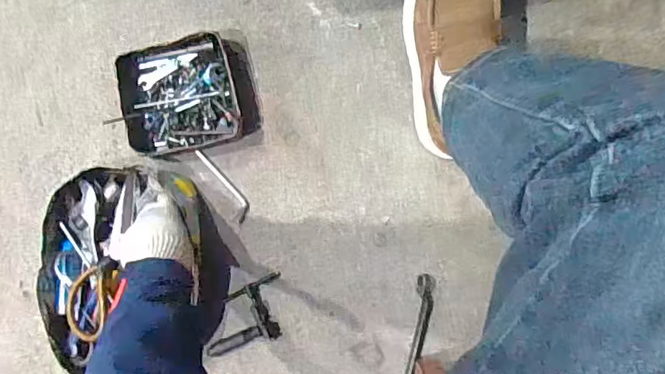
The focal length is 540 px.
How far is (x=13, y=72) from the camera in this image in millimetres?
754

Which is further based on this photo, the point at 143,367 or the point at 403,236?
the point at 403,236

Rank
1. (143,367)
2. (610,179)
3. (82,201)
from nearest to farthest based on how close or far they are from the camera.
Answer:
1. (610,179)
2. (143,367)
3. (82,201)

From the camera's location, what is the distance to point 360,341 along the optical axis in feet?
2.608

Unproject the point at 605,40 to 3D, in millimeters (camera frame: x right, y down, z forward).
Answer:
(359, -197, 766)

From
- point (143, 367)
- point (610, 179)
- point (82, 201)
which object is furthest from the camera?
point (82, 201)

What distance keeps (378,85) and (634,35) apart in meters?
0.338

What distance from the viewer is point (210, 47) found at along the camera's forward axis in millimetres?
732

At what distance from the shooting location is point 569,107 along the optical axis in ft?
1.113

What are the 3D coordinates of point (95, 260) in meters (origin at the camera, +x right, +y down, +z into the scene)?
(-0.348, 0.109, 0.759)

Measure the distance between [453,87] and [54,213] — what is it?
0.560m

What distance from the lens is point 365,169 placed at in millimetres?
778

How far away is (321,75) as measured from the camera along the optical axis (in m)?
0.762

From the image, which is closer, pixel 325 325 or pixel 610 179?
pixel 610 179

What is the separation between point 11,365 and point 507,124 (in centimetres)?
81.7

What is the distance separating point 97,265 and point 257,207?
244 millimetres

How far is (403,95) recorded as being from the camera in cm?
77.0

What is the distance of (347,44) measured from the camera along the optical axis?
0.758 metres

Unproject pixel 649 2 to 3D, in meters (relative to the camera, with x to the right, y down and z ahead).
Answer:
(0.414, -0.246, 0.764)

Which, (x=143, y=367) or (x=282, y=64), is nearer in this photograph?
(x=143, y=367)

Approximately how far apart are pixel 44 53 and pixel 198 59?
0.801 ft

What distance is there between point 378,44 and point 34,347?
27.41 inches

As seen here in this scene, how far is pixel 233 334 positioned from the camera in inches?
30.91
